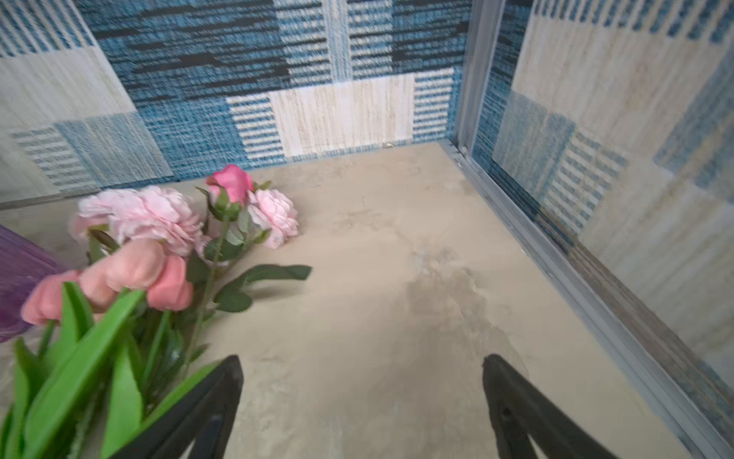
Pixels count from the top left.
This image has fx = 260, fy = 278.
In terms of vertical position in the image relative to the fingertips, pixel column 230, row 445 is further down.
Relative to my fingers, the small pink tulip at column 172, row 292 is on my left.
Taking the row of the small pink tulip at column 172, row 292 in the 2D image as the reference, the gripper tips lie below it.
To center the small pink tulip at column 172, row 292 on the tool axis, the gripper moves 167 mm to the left and 59 mm down.
